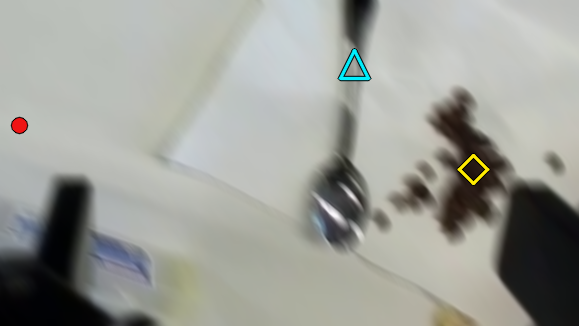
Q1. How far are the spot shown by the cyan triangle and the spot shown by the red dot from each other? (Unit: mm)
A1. Straight line: 207 mm.

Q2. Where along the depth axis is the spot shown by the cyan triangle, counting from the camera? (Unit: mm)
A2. Roughly 465 mm from the viewpoint.

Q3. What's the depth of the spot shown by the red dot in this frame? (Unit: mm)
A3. Maybe 449 mm.

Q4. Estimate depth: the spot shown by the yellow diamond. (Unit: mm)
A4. About 503 mm.

